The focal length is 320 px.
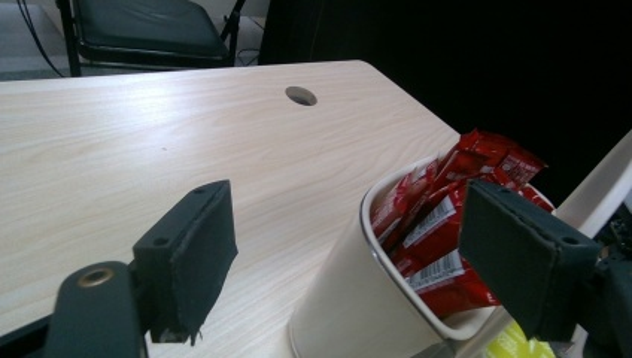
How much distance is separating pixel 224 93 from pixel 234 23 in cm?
70.6

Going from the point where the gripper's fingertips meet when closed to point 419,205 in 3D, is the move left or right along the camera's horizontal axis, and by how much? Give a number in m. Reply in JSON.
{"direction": "right", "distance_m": 0.043}

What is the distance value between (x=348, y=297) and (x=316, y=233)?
15.1 cm

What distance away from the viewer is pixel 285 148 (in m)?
0.384

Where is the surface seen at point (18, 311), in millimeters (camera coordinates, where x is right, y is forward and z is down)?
(-177, 192, 78)

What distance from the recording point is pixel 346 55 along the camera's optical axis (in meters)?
1.418

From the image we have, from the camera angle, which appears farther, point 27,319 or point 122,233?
point 122,233

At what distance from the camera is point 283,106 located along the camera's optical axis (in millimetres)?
445

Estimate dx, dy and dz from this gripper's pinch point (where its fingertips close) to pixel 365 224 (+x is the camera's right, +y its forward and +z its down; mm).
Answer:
(13, 33, 13)

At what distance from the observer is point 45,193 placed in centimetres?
24.6

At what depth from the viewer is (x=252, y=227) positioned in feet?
0.953

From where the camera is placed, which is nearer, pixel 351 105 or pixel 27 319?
pixel 27 319

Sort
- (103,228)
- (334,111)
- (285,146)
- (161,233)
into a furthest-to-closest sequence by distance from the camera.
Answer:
1. (334,111)
2. (285,146)
3. (103,228)
4. (161,233)

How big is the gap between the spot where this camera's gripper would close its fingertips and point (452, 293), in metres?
0.068

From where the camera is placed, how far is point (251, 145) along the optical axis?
365 mm

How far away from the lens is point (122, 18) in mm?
896

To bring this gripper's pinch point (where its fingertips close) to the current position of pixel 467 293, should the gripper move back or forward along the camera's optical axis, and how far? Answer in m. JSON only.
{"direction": "forward", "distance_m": 0.020}

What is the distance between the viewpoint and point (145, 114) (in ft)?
1.121

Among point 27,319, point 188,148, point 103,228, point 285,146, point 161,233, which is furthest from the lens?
point 285,146

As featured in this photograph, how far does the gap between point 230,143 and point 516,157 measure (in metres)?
0.270

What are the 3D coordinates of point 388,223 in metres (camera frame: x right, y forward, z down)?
(0.031, 0.140, 0.019)

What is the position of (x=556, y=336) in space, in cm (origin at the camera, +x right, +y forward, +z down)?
(5.0, 6.7, 3.3)

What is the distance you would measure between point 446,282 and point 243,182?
0.229 meters

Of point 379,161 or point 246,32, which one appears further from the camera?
point 246,32

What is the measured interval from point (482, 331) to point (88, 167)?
12.08 inches

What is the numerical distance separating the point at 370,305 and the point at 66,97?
35.2 cm

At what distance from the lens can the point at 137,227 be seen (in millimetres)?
253
